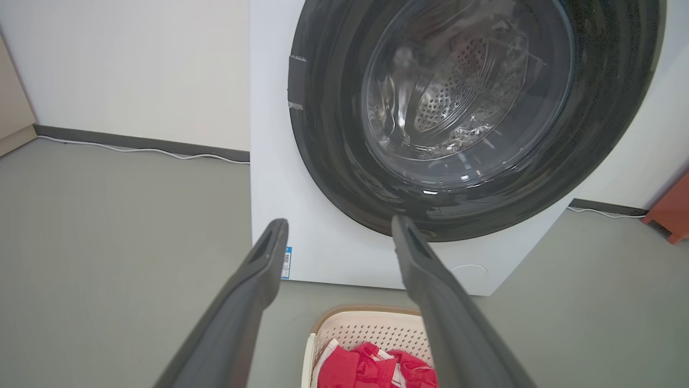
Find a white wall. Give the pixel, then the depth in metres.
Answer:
(135, 65), 0.874 metres

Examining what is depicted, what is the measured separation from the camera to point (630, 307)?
787mm

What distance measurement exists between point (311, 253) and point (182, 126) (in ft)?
2.707

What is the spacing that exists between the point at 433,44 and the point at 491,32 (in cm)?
8.0

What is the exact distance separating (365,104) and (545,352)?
71.8 centimetres

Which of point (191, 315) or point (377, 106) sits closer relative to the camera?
point (377, 106)

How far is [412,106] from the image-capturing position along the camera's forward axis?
0.438 m

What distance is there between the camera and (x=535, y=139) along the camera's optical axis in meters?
0.434

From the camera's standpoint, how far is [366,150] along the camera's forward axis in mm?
436

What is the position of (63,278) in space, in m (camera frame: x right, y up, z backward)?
(-0.614, -0.162, -0.547)

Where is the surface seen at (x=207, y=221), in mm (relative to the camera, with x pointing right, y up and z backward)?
(-401, -51, -772)

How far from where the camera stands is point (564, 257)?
938 millimetres

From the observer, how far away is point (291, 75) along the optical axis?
344 mm

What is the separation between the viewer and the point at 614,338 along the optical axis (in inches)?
26.86

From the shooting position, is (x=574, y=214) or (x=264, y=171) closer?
(x=264, y=171)

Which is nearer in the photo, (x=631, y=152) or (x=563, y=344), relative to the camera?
(x=563, y=344)

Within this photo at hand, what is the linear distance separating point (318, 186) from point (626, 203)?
5.534 ft

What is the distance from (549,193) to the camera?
0.456 metres
